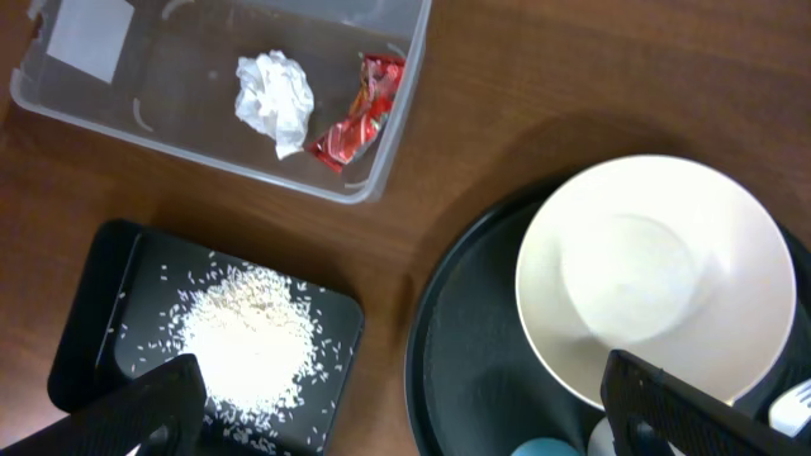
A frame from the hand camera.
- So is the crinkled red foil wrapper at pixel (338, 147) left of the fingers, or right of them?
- left
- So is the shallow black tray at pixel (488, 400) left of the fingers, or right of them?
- right
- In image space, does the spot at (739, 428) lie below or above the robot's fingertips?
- below
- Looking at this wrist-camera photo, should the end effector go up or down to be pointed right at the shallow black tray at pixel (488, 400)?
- down
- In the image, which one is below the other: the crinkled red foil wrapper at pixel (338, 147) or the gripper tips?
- the gripper tips
